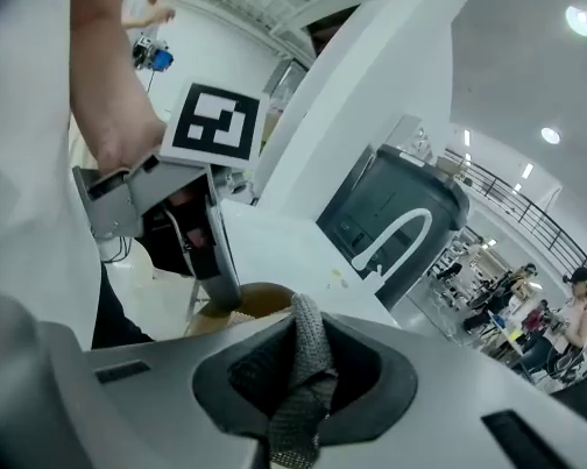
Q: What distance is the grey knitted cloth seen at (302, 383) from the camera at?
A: About 6.8 centimetres
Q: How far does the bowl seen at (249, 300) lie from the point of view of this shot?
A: About 16.5 centimetres
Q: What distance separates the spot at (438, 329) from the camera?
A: About 187.2 centimetres
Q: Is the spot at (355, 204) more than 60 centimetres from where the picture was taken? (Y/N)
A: Y
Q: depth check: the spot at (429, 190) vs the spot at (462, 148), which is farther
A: The spot at (462, 148)
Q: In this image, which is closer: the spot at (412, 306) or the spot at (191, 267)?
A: The spot at (191, 267)
